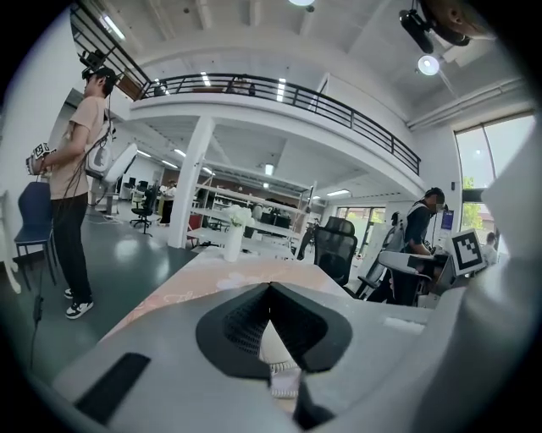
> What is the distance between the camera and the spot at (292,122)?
about 5.9 feet
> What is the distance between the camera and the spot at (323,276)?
about 2.1 feet
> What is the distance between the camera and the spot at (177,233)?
about 6.1 feet
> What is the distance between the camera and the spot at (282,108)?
about 5.5 feet
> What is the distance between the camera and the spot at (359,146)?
about 6.1 feet
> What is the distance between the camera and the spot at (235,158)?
about 13.3 feet
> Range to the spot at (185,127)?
about 8.1 feet
